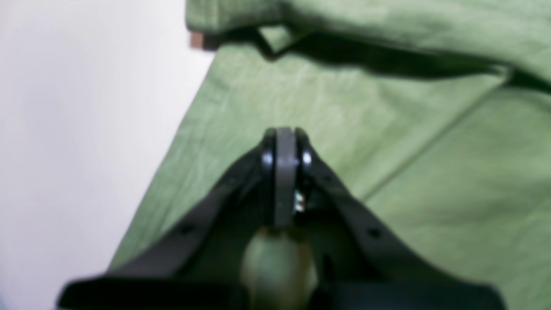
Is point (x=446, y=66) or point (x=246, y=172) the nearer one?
point (x=246, y=172)
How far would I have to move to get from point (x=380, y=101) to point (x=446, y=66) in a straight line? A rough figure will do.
0.04m
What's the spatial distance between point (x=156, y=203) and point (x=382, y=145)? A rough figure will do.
0.13m
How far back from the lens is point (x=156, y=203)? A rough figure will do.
0.13m
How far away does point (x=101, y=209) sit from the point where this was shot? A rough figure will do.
0.13m
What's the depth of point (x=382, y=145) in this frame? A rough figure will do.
0.13m
